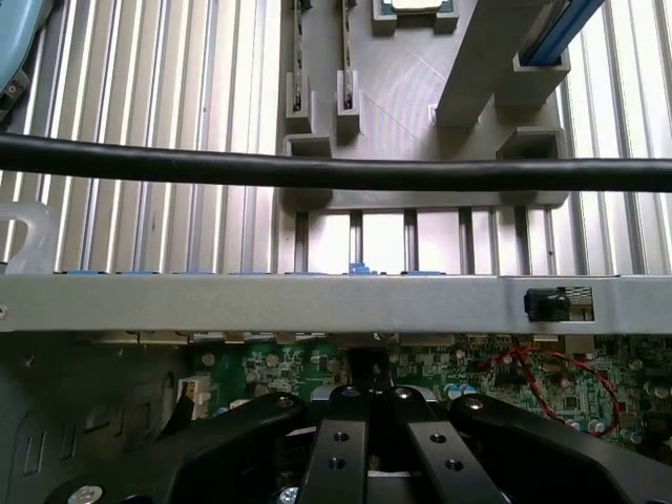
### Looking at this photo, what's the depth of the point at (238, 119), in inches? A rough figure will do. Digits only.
12

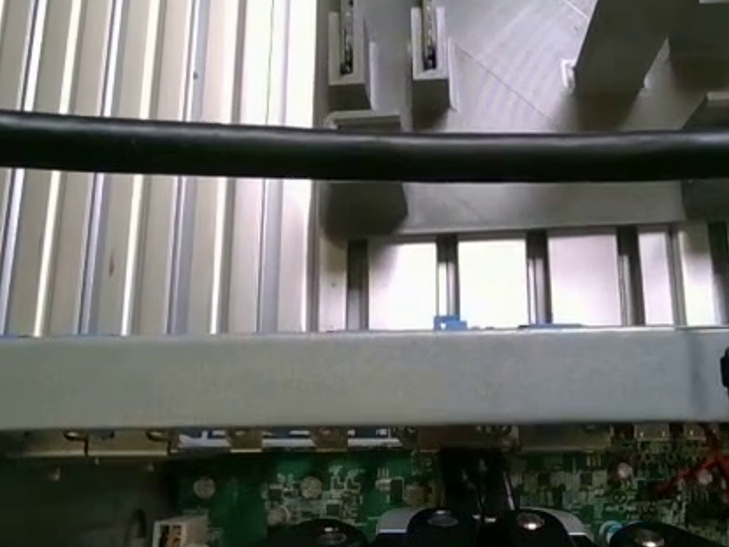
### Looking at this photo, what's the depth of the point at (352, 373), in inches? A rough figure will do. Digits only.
5

